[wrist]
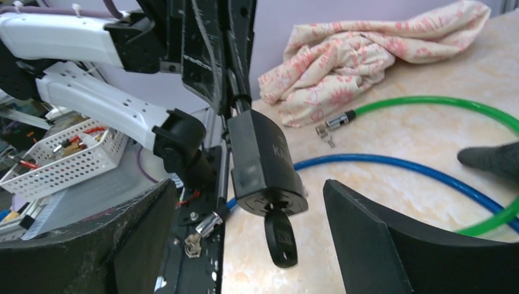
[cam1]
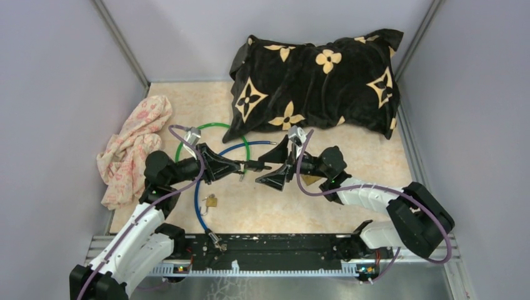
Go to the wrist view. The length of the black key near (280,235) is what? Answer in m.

Approx. 0.028 metres.

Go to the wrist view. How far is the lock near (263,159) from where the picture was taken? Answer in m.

Approx. 0.129 metres.

